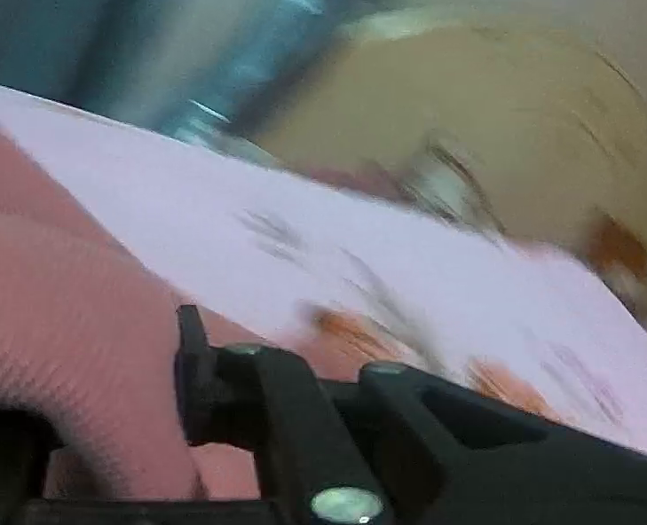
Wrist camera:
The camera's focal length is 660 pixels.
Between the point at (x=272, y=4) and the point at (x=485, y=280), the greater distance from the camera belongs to the point at (x=272, y=4).
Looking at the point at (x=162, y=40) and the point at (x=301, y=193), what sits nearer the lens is the point at (x=301, y=193).
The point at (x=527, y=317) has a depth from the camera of 73.4 cm.
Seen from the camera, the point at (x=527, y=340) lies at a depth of 68.1 cm.
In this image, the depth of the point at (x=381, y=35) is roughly 149.3 cm.
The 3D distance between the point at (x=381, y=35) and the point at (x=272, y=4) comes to 27.1 cm.
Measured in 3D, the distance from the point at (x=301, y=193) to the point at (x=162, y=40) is 80.0 cm.
